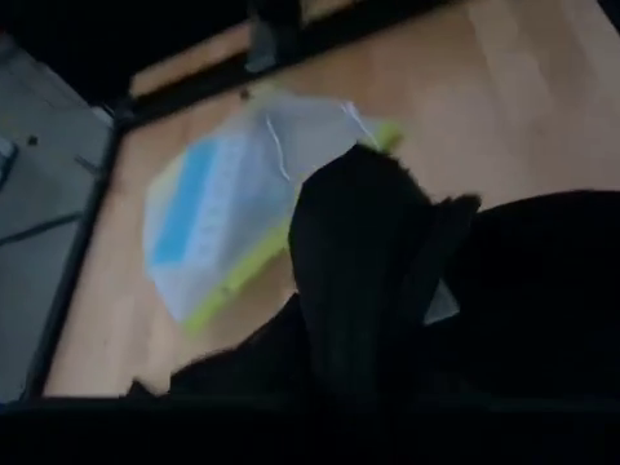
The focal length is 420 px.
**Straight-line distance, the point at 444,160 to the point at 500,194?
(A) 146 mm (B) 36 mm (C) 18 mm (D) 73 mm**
(D) 73 mm

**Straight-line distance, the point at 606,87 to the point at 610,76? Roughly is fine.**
14 mm.

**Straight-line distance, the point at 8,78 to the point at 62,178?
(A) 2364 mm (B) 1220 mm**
(A) 2364 mm

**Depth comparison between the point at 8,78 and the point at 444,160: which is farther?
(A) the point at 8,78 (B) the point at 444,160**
(A) the point at 8,78

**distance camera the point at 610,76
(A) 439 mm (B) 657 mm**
(A) 439 mm

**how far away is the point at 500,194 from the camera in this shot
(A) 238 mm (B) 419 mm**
(B) 419 mm

